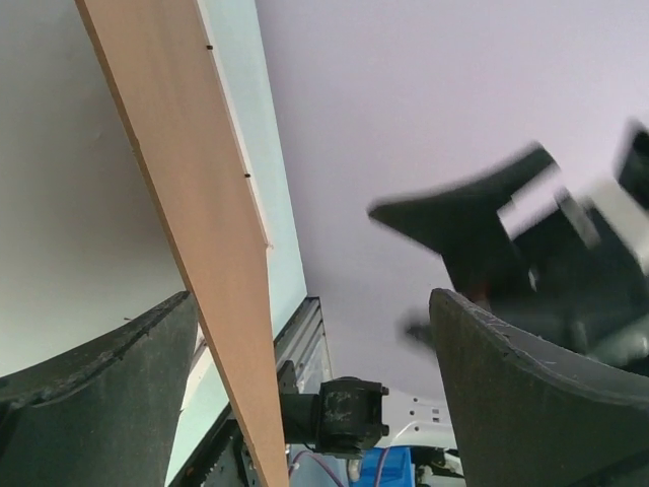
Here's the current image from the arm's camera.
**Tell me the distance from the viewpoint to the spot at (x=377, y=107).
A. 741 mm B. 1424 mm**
A.

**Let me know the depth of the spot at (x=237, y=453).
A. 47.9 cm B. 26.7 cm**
A.

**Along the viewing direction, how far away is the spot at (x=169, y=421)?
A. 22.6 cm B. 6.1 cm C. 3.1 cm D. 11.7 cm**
D.

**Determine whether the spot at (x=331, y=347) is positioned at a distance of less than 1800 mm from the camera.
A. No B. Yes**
B.

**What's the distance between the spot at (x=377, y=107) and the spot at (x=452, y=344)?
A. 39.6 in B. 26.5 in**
B.

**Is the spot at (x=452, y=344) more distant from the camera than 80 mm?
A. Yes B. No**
A.

